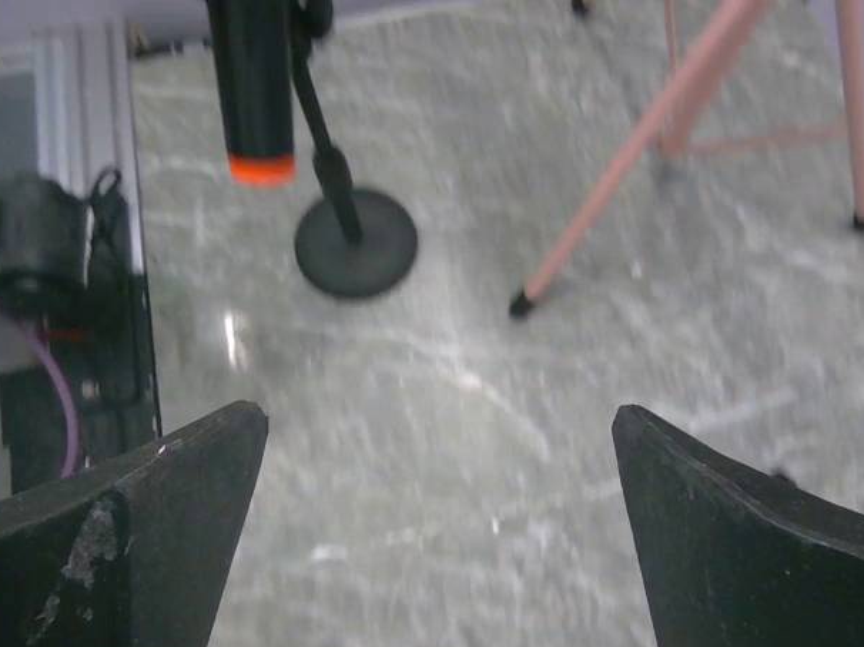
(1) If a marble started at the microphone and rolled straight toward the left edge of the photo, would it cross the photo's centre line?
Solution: No
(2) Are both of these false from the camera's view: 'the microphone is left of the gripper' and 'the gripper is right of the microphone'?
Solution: No
